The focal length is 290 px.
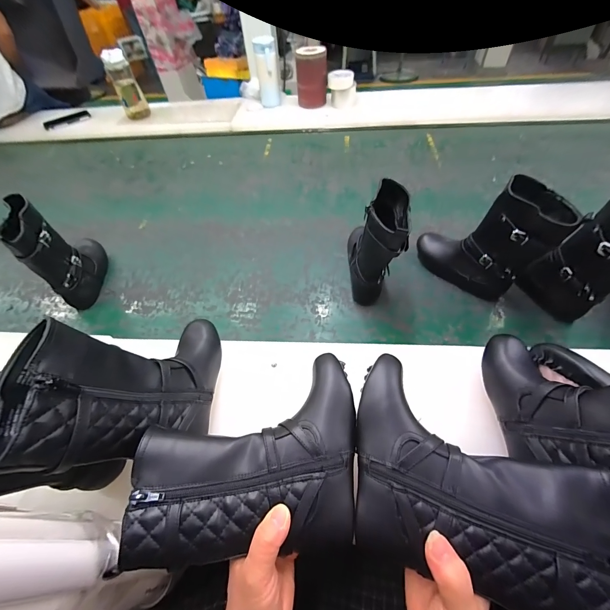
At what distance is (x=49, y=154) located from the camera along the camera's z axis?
41.97 inches

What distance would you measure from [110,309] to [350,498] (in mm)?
564

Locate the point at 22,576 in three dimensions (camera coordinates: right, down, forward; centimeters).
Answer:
(-18.8, 18.0, 19.3)

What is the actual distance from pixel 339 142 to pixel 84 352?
0.968 m

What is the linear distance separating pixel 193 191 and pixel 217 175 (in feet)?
0.314

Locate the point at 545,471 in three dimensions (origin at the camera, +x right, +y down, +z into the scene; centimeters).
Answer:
(20.6, 14.3, 24.9)

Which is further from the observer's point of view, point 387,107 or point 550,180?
point 387,107

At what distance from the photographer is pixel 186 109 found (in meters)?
1.129

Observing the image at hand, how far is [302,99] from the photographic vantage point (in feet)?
3.395

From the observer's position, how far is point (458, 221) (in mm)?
685

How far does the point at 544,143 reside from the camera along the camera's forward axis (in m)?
0.885

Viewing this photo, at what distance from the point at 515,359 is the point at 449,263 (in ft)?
0.798

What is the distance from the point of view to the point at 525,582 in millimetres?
223

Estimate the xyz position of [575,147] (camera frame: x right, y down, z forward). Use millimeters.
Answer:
(818, -477, 878)

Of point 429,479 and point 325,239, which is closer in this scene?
point 429,479

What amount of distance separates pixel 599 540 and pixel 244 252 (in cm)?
64.3

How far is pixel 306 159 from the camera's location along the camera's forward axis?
2.993ft

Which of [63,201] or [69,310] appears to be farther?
[63,201]

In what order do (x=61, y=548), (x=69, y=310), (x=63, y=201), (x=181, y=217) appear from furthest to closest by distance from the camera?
(x=63, y=201) → (x=181, y=217) → (x=69, y=310) → (x=61, y=548)

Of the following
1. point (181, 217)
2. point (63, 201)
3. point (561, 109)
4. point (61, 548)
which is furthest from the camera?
point (561, 109)

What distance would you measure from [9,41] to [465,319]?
1.781m

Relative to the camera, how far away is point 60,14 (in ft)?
4.532

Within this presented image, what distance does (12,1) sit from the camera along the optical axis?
130.1cm
